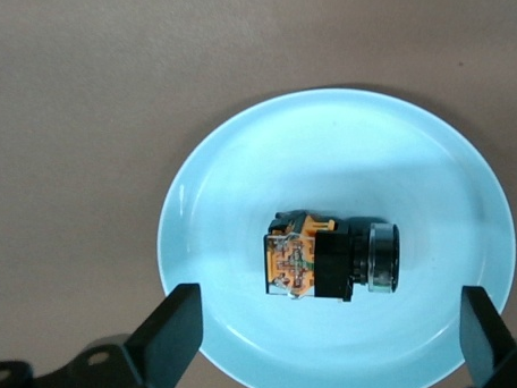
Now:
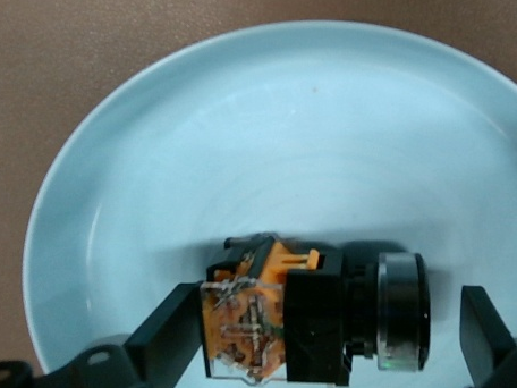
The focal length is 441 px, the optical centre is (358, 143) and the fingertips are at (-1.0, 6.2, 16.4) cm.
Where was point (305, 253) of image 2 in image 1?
[326, 221]
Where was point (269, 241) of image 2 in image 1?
[303, 214]
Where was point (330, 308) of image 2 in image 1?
[341, 253]
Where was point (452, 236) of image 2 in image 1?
[416, 214]
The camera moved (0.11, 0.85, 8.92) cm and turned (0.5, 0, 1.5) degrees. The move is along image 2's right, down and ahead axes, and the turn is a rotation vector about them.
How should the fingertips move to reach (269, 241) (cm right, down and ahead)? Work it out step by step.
In image 1: (303, 214)
Lens distortion: small
Without the rotation = (303, 214) rotated by (-0.5, 0, -1.5) degrees = (305, 219)
Disparity in x = 305 - 269 = 36 px
Pixels from centre = 305 - 358 = -53 px
Depth = (focal length · move right - pixels from centre · move ahead) / disparity = (441 · 0.11 - (-53) · 8.92) / 36 = (48.51 - (-472.76)) / 36 = 521.27 / 36 = 14.5 cm
Right of the camera = (x - centre x) · depth / focal length = (269 - 358) · 14.5 / 441 = -2.9 cm
Down from the camera = (y - centre y) · depth / focal length = (241 - 143) · 14.5 / 441 = 3.2 cm
From the fingertips = (right, down, depth) - fingertips = (-2.9, 3.2, 14.5) - (-1.0, 6.2, 16.4) = (-1.9, -3.0, -1.9) cm
Would the fingertips close on that exact spot? no
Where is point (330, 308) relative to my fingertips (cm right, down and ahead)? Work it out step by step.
In image 1: (341, 253)
Lens distortion: small
Without the rotation = (341, 253) rotated by (-0.5, 0, -1.5) degrees = (344, 258)
Disparity in y = 258 - 308 = -50 px
Pixels from centre = 258 - 143 = 115 px
Depth = (focal length · move down - pixels from centre · move ahead) / disparity = (441 · 0.85 - 115 · 8.92) / (-50) = (374.85 - 1025.8) / (-50) = -650.95 / (-50) = 13.0 cm
Right of the camera = (x - centre x) · depth / focal length = (330 - 358) · 13.0 / 441 = -0.8 cm
Down from the camera = (y - centre y) · depth / focal length = (308 - 143) · 13.0 / 441 = 4.9 cm
From the fingertips = (right, down, depth) - fingertips = (-0.8, 4.9, 13.0) - (-1.0, 6.2, 16.4) = (0.2, -1.3, -3.4) cm
Would the fingertips close on that exact spot? maybe
